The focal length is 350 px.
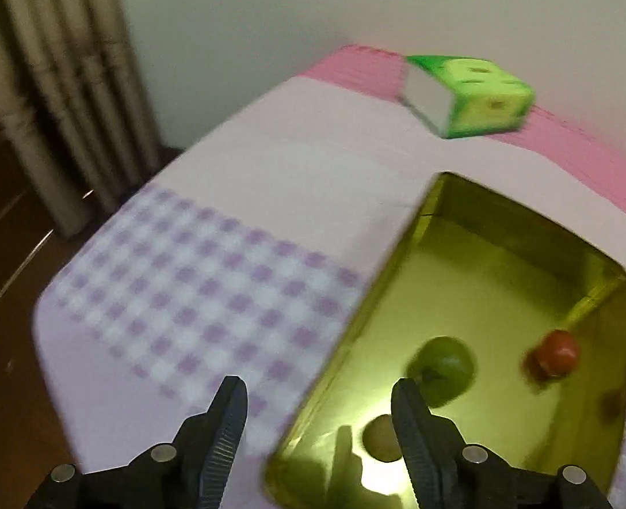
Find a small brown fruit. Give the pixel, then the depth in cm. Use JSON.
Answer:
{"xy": [382, 438], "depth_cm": 15.8}

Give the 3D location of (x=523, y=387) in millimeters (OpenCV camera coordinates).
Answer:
(137, 83, 188)

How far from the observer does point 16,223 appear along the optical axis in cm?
81.6

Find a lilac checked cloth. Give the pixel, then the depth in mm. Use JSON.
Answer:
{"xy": [201, 294], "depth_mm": 232}

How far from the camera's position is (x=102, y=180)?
0.911m

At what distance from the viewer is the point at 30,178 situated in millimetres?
701

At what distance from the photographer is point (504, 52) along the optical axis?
389 mm

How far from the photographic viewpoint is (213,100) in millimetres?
790

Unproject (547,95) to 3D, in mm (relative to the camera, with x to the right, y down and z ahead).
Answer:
(335, -240, 393)

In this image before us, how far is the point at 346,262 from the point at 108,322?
0.579 ft

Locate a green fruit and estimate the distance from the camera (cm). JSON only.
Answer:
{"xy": [445, 366], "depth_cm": 17.0}

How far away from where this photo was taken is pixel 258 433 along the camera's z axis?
0.583ft

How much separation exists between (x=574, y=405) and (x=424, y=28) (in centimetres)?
50.9

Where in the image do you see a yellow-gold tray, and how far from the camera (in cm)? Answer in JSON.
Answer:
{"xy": [598, 363], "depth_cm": 18.5}

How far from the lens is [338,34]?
20.28 inches

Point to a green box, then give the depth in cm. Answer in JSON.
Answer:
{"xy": [474, 95], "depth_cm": 30.3}

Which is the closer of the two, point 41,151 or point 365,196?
point 365,196

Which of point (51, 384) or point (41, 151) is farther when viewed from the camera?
point (41, 151)

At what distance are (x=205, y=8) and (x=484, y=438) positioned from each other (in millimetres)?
820

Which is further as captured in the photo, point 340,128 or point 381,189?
point 340,128

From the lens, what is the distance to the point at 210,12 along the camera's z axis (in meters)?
0.589

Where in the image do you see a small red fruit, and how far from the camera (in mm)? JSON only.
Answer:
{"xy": [556, 354], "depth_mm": 178}

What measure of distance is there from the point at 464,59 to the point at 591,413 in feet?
1.259
